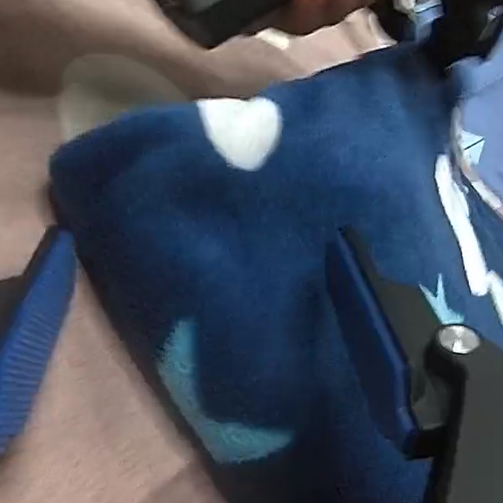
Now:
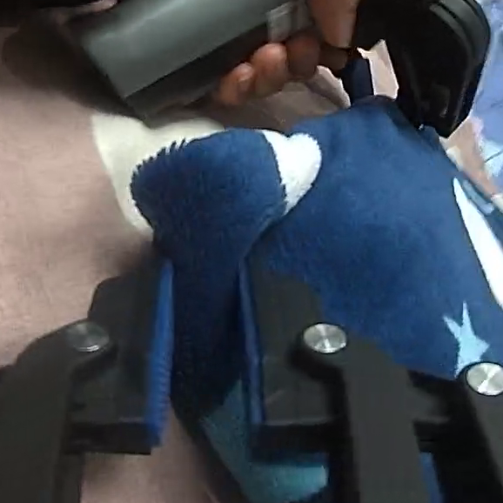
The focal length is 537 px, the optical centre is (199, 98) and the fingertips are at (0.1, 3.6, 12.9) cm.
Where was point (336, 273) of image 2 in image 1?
[315, 237]
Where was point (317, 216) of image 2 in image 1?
[294, 176]
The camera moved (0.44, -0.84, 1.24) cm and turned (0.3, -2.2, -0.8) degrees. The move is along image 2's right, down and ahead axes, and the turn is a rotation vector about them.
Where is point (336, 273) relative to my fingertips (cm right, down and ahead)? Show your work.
Same point in image 1: (315, 237)
Lens distortion: too large to triangulate
Estimated depth ≈ 12.0 cm
Right of the camera ≈ 3.3 cm
Down from the camera ≈ 4.2 cm
Offset = (right, down, depth) − fingertips = (3.3, 4.2, 12.0) − (0.1, 3.6, 12.9) = (3.2, 0.6, -0.9) cm
Between the fingers? maybe
